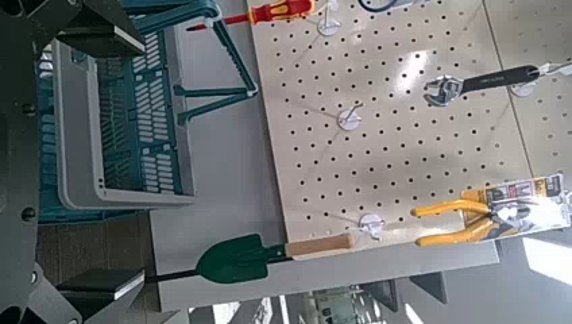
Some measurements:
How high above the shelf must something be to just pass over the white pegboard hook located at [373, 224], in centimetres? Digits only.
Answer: 3.9
